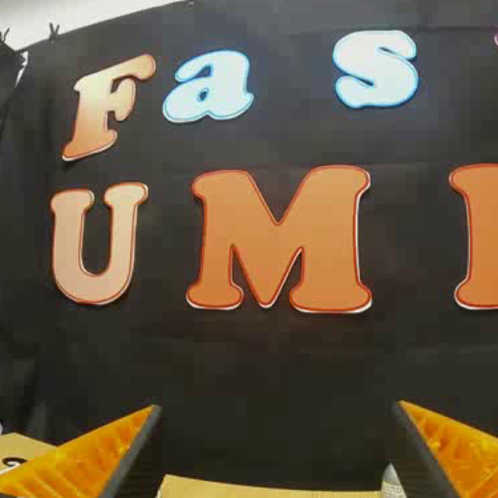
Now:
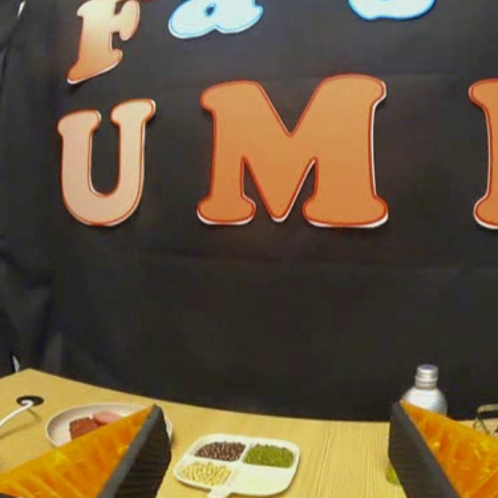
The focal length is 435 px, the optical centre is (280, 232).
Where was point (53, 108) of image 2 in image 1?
[47, 183]
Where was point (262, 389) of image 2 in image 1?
[247, 466]
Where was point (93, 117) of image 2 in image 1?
[86, 197]
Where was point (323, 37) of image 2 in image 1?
[310, 126]
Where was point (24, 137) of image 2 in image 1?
[17, 208]
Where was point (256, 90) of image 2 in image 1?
[246, 179]
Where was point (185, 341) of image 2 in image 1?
[171, 418]
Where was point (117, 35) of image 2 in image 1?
[112, 114]
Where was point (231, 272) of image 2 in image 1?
[218, 353]
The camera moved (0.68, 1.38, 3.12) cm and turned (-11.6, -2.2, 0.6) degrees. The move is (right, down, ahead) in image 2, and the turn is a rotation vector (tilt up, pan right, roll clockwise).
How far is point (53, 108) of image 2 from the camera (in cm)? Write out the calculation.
In image 1: (47, 183)
Lens distortion: too large to triangulate
Estimated depth ~ 104.0 cm
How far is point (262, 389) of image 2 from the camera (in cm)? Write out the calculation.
In image 1: (247, 466)
Lens distortion: too large to triangulate
Estimated depth ~ 84.2 cm
